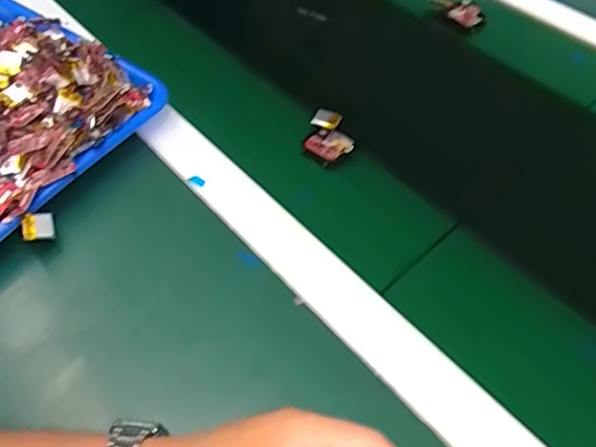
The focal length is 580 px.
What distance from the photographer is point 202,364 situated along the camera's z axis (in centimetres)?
37.9

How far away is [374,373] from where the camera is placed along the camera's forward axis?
388mm

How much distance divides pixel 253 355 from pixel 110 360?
92mm

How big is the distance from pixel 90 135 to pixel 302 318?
0.700ft

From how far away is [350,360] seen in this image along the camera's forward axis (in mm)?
392

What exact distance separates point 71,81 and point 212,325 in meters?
0.241

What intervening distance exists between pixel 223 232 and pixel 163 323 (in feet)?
0.262

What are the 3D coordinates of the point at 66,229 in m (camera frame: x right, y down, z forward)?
(-0.172, 0.004, 0.417)

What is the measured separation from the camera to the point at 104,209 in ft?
1.404

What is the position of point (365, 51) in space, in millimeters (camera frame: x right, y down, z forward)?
(140, -370, 1215)

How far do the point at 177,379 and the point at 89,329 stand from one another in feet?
0.228

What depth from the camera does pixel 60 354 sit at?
37.6 centimetres

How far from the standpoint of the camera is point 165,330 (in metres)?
0.390

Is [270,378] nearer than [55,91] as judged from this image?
Yes

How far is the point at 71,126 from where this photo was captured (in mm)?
424

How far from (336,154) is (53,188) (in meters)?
0.225

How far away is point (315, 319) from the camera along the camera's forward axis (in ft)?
1.335

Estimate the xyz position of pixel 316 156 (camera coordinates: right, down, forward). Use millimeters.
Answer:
(13, -57, 480)

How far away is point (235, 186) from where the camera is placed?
477mm
